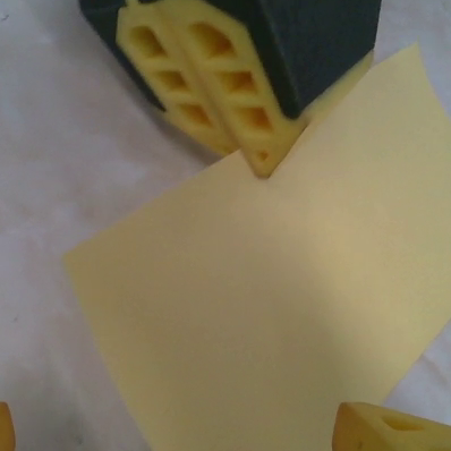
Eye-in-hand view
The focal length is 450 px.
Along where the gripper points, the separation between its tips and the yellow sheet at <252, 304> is 5.7 cm.
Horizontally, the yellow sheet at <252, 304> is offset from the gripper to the right.
